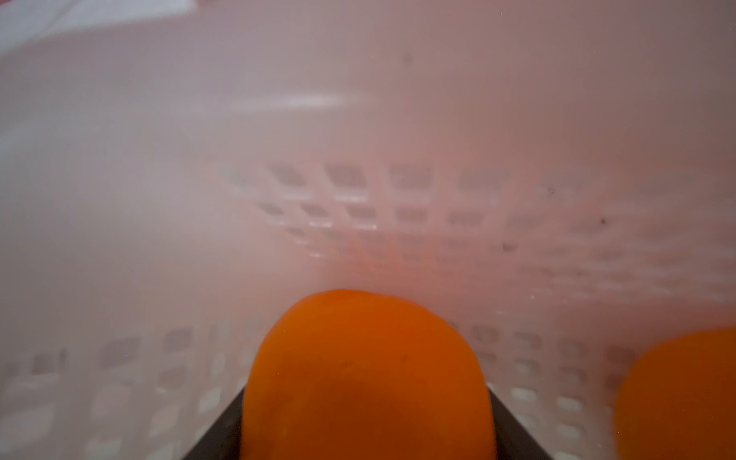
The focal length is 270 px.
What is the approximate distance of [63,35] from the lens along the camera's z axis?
0.480 ft

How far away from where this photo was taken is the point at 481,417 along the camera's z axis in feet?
0.229

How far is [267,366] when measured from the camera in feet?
0.234

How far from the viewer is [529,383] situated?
10.6cm

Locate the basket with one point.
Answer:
[365,196]

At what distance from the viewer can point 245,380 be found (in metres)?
0.103
